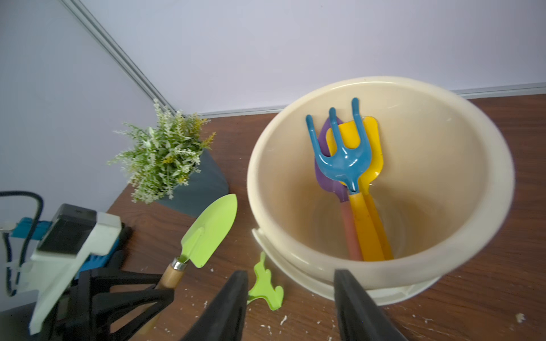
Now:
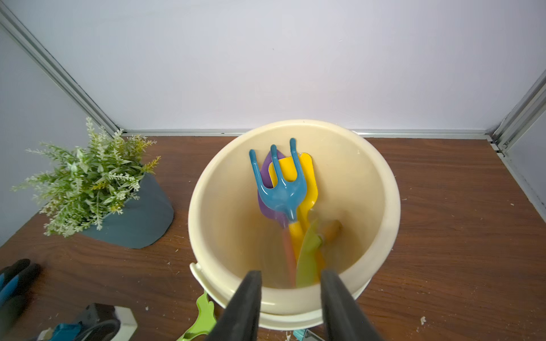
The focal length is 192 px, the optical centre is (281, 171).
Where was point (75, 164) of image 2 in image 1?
[149, 141]
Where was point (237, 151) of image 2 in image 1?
[292, 117]
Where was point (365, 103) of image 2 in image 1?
[438, 58]
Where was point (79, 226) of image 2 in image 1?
[156, 195]
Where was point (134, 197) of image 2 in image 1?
[196, 171]
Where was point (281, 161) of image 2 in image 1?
[341, 126]
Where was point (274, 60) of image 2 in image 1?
[324, 19]
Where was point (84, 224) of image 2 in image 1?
[159, 193]
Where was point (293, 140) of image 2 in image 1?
[355, 100]
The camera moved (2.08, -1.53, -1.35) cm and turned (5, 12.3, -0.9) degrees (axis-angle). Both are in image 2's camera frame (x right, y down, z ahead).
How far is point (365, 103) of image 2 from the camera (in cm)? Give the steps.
Match in image 1: (438, 58)
Lens distortion: small, but non-square pixels can throw off triangulation
Depth by eye: about 47.5 cm
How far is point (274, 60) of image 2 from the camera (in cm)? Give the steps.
Match in image 1: (324, 19)
Lens distortion: small, but non-square pixels can throw off triangulation
Depth by eye: about 43.8 cm
